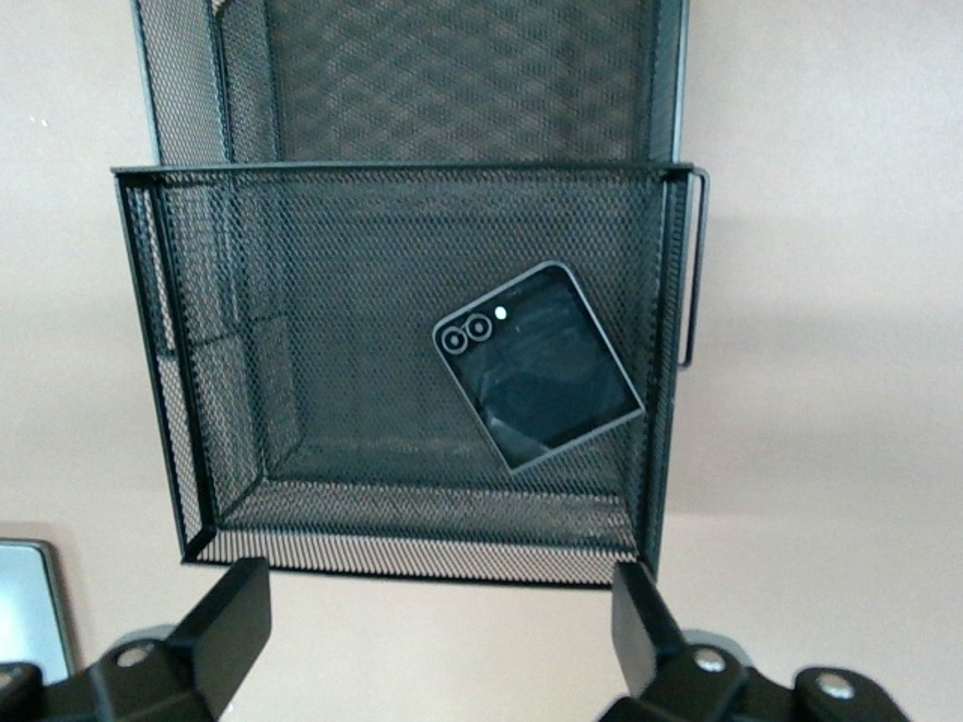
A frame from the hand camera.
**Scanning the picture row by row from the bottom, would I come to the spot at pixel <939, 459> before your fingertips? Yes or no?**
No.

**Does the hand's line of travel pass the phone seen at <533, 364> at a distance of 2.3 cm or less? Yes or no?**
No.

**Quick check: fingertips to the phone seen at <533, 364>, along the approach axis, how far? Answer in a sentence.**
The approach-axis offset between the TCP and the phone seen at <533, 364> is 11.2 cm.

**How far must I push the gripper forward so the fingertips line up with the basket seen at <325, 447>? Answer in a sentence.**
In the gripper's forward direction, the gap from the tips to the basket seen at <325, 447> measures 26.8 cm.

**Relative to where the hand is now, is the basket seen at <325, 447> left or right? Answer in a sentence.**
From the hand's current position, the basket seen at <325, 447> is to the left.

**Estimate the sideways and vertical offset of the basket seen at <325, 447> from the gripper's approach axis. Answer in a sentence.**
The sideways and vertical offset from the gripper's axis to the basket seen at <325, 447> is 10.5 cm left and 3.4 cm down.

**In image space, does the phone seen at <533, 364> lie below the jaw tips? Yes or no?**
No.

